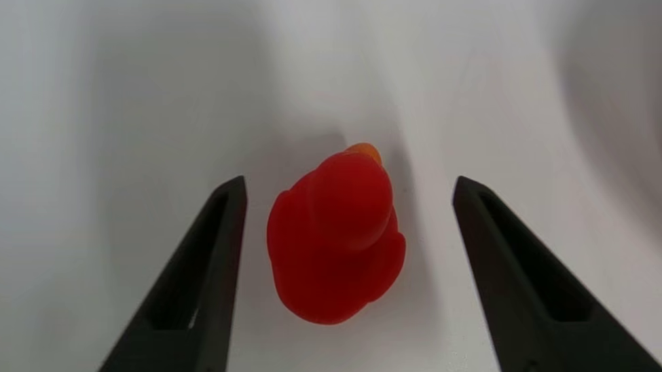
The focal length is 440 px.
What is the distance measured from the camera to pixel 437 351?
148mm

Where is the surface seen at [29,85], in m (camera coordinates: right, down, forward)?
(-0.113, -0.038, 0.163)

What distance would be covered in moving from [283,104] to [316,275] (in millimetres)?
69

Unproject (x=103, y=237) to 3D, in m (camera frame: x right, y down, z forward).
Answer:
(-0.079, 0.018, 0.150)

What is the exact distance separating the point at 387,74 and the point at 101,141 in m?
0.110

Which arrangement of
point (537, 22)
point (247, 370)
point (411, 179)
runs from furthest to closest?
point (537, 22) → point (411, 179) → point (247, 370)

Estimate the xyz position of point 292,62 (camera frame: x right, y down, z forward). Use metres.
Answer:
(-0.015, -0.048, 0.173)

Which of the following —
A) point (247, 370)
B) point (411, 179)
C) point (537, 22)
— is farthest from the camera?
point (537, 22)

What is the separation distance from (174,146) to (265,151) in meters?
0.033

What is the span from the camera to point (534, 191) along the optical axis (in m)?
0.165

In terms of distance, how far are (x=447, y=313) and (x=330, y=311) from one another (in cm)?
4.4

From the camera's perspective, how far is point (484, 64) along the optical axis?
17.8cm

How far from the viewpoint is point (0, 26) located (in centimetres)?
16.8

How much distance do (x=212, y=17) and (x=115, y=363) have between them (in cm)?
14.2

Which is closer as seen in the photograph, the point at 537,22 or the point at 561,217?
the point at 561,217

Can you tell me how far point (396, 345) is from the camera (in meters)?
0.147

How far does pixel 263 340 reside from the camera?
0.474 ft

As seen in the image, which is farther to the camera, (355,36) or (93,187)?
(355,36)

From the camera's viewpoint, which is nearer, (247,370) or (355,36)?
(247,370)

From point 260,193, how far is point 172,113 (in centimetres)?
4.6

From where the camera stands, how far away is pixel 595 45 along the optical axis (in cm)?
18.4

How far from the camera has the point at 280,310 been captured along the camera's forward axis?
0.484ft

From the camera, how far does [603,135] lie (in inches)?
6.84
